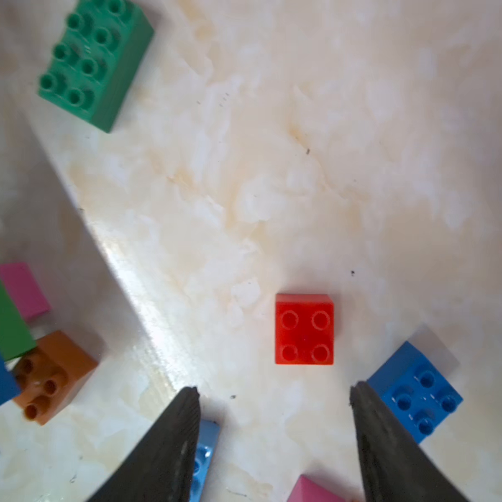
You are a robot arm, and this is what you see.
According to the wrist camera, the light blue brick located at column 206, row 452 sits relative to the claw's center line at 75 mm down.
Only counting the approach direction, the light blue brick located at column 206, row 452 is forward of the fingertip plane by 27 mm.
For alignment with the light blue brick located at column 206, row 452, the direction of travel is left.
